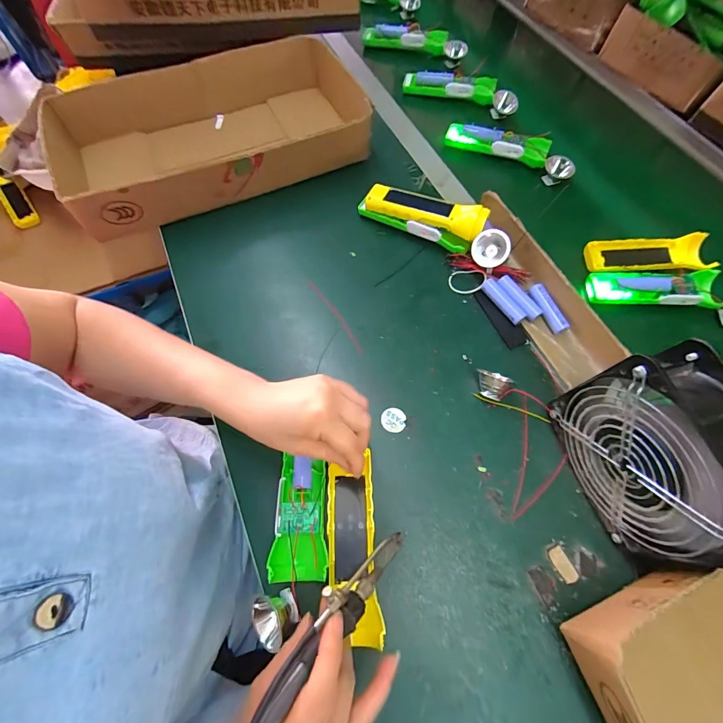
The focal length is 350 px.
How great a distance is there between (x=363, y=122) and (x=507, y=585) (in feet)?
1.86

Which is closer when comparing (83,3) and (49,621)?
(49,621)

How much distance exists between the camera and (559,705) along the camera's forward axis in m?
0.28

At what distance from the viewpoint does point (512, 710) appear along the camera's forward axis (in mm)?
283

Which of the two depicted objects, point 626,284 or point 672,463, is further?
point 626,284

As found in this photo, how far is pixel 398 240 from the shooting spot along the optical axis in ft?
1.60

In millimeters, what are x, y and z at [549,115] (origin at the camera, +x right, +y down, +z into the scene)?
(432, -565, 790)

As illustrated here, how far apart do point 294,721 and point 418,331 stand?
351 millimetres

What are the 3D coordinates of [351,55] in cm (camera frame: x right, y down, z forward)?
(-1.7, -56.9, 64.6)

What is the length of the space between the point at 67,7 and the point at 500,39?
0.86 m

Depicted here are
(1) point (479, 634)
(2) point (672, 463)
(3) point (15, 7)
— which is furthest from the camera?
(3) point (15, 7)

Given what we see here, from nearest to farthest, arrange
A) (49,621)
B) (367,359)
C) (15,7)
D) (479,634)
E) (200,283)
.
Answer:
1. (49,621)
2. (479,634)
3. (367,359)
4. (200,283)
5. (15,7)

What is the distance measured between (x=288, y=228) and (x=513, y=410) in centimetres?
39.4

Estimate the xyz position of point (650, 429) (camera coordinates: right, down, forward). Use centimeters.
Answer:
(21.8, 5.1, 25.8)

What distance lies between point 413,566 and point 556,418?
0.21m

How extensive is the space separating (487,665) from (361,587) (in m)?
0.14

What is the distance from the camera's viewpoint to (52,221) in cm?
72.6

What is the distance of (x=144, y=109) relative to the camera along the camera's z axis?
514mm

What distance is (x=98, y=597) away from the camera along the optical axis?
182mm

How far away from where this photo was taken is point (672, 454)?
0.25 metres

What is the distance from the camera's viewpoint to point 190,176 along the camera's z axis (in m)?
0.43

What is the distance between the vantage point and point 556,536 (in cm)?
33.3
